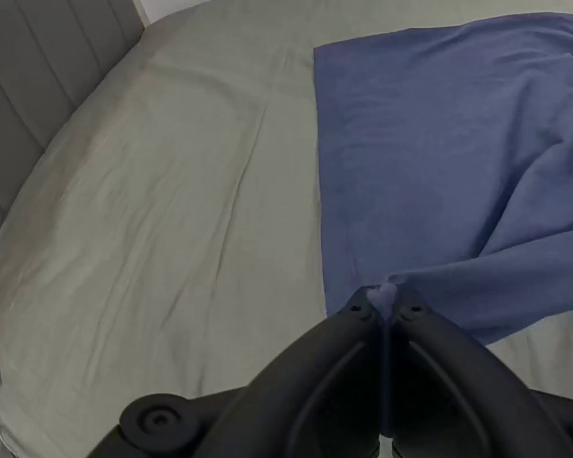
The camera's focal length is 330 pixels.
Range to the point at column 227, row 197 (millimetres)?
321 mm.
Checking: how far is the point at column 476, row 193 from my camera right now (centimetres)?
21.5 cm.
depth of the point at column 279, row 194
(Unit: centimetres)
30.0 cm.
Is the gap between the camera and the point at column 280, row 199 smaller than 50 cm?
Yep.
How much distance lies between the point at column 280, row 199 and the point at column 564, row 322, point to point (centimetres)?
24.4 cm.
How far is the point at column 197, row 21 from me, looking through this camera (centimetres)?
75.2 cm.
